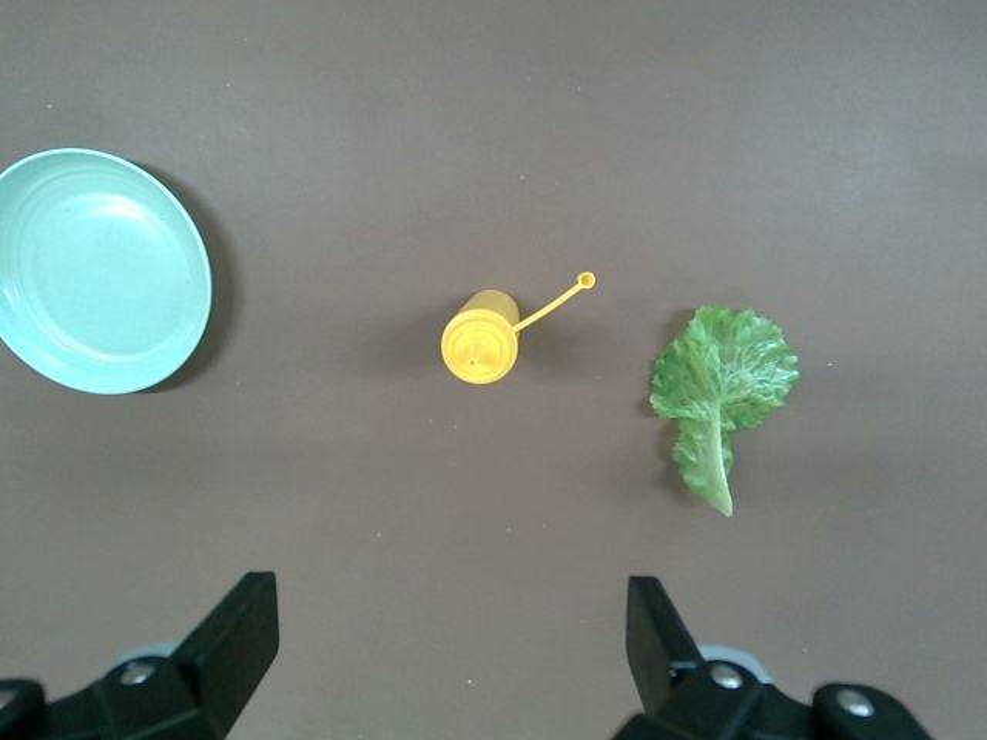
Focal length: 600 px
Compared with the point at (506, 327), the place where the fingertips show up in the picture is lower.
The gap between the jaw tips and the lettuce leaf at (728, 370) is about 15.2 inches.
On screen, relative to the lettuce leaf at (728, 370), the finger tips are lower.
